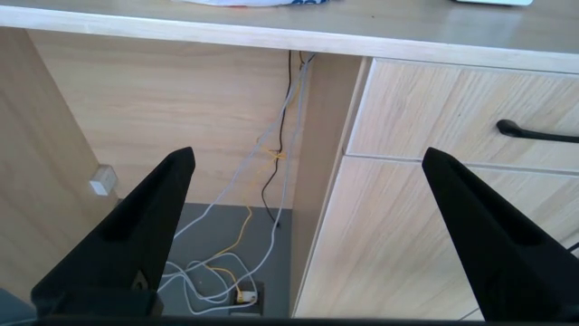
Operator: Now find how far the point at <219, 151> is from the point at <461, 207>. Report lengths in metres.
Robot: About 1.001 metres, straight-line.
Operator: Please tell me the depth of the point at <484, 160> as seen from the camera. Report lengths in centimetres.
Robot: Estimated at 36.6 centimetres.
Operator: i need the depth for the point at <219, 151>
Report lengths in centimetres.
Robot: Maybe 105.6 centimetres.
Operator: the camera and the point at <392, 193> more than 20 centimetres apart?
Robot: yes
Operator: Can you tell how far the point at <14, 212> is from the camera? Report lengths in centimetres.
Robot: Around 79.1 centimetres.
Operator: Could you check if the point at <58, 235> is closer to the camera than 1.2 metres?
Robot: yes
